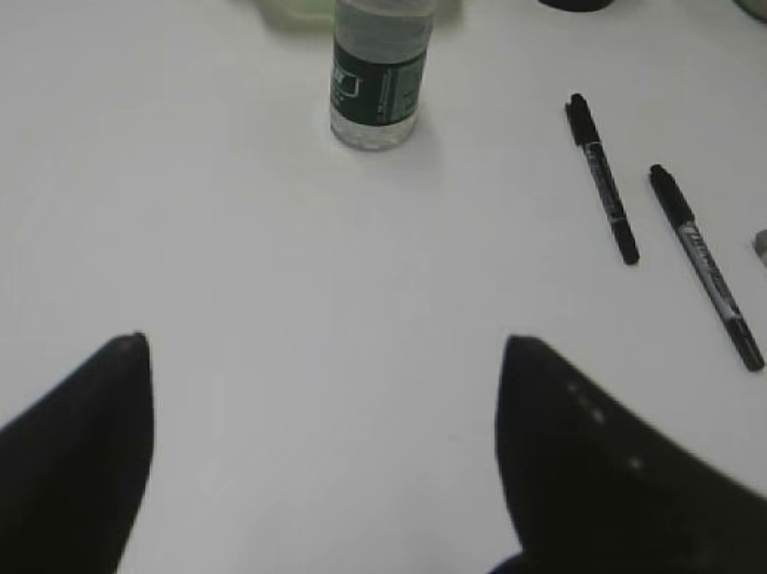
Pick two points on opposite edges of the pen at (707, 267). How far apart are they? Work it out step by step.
Real size ≈ 14.0 cm
Edges: (654, 166), (760, 368)
Apparent size = √((760 − 654)² + (368 − 166)²) = 228 px
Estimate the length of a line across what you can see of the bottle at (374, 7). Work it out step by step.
Real size ≈ 5.6 cm
Edges: (336, 1), (433, 17)
Apparent size = √((433 − 336)² + (17 − 1)²) = 98 px
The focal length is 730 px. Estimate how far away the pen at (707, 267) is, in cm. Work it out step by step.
Depth = focal length × real size / apparent size = 730 × 14.0 / 228 = 44.8 cm
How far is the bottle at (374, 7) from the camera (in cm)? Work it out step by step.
Depth = focal length × real size / apparent size = 730 × 5.6 / 98 = 41.7 cm
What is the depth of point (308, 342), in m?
0.40
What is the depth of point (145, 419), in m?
0.12
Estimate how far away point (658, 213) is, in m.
0.46
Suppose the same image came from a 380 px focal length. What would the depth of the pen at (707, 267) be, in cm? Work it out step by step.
Depth = focal length × real size / apparent size = 380 × 14.0 / 228 = 23.3 cm
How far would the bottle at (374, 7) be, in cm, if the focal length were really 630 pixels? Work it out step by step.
Depth = focal length × real size / apparent size = 630 × 5.6 / 98 = 36.0 cm
